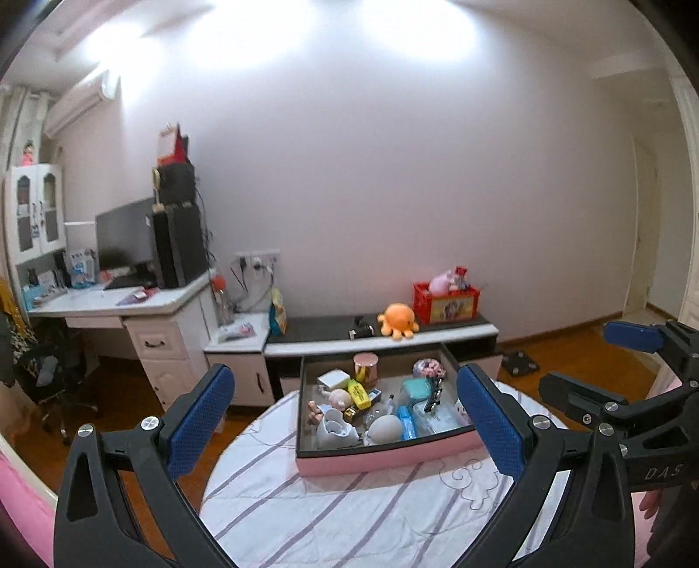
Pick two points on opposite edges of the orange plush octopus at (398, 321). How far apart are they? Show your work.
Actual span ≈ 17.3 cm
Opposite edges: (380, 326), (415, 318)
Span in the image = √((415 - 380)² + (326 - 318)²) = 36 px
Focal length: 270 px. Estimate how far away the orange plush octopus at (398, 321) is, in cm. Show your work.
Depth = focal length · actual span / span in the image = 270 · 17.3 / 36 = 129.8 cm
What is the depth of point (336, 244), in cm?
140.5
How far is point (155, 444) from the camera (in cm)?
5.6
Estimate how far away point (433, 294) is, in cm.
132.7
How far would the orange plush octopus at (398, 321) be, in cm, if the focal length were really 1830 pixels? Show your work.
Depth = focal length · actual span / span in the image = 1830 · 17.3 / 36 = 879.4 cm
